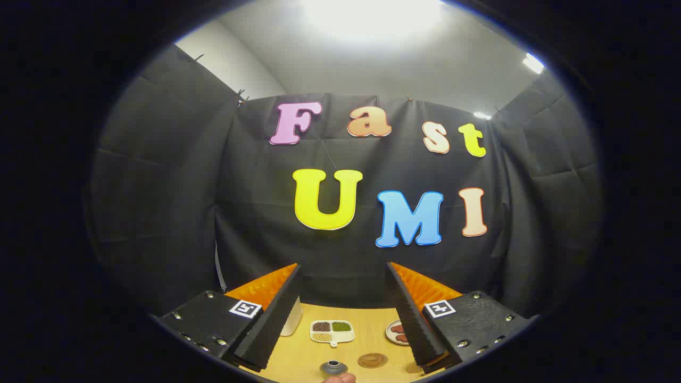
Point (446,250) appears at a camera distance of 71.3 cm.
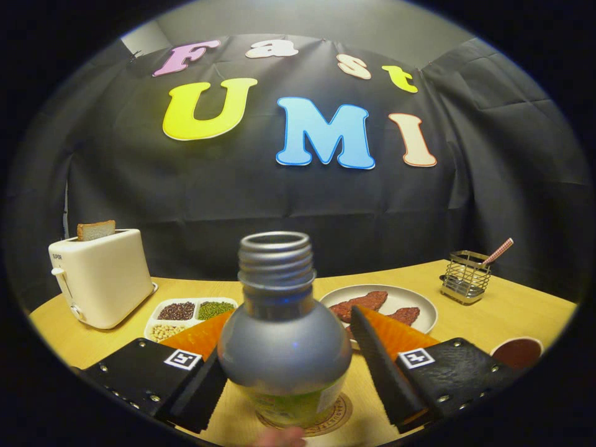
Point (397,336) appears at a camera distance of 8.7 cm.
